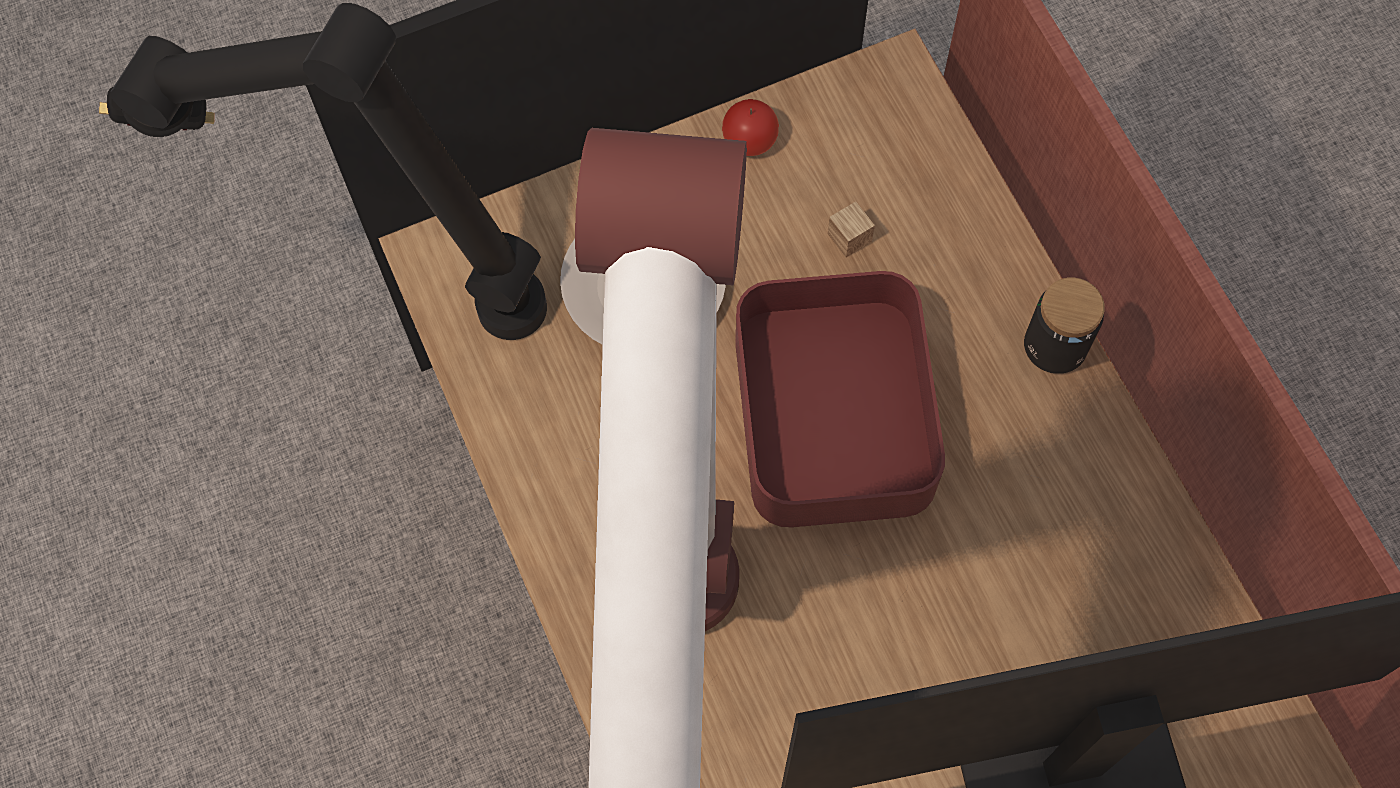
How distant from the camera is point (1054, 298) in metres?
1.859

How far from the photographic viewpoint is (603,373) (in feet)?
3.669

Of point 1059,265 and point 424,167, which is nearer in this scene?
point 424,167

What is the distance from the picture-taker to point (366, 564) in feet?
8.419

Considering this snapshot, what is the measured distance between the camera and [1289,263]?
2742 millimetres

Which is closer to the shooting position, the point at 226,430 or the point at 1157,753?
the point at 1157,753

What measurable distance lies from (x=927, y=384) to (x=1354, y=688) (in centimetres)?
56.3

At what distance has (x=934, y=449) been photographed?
1872mm

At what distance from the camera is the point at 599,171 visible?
1.084 metres

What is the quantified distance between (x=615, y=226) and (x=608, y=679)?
28.8cm

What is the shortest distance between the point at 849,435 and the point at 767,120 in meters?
0.388

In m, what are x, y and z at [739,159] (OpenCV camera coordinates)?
(0.025, -0.148, 1.088)

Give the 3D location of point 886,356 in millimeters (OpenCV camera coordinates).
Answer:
(212, -43, 1954)

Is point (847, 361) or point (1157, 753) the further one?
point (847, 361)

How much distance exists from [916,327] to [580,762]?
0.899 metres

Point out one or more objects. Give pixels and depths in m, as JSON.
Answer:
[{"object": "jar", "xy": [1064, 325], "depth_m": 1.847}, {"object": "block", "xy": [850, 229], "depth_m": 1.973}]

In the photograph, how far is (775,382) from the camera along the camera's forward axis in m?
1.943

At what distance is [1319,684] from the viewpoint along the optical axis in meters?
1.667
